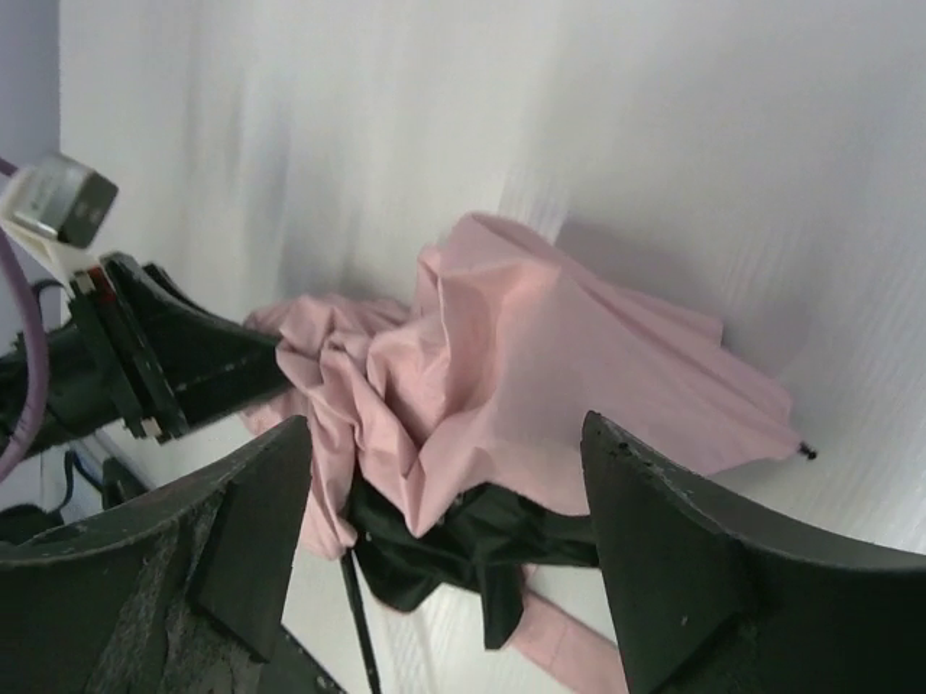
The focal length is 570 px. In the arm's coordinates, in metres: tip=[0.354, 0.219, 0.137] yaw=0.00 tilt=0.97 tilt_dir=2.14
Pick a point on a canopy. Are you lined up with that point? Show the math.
Canopy: at (549, 362)
Spot straight below the gripper: (551, 397)
Gap right in the image ≈ -0.003 m
Gap up in the image ≈ 0.012 m
Image right, in the arm's axes = (cos(yaw), sin(yaw)) = (cos(0.00), sin(0.00)) = (1.000, 0.000)
Image up, in the arm's axes = (-sin(yaw), cos(yaw)) = (0.000, 1.000)
Move = gap right × image right + gap up × image up = -0.003 × (1.000, 0.000) + 0.012 × (0.000, 1.000) = (-0.003, 0.012) m
New position = tip + move = (0.354, 0.219) + (-0.003, 0.012) = (0.351, 0.231) m
Length of the move = √((-0.003)² + 0.012²) = 0.012 m
Lined up (within 0.02 m)? 0.012 < 0.02, so yes
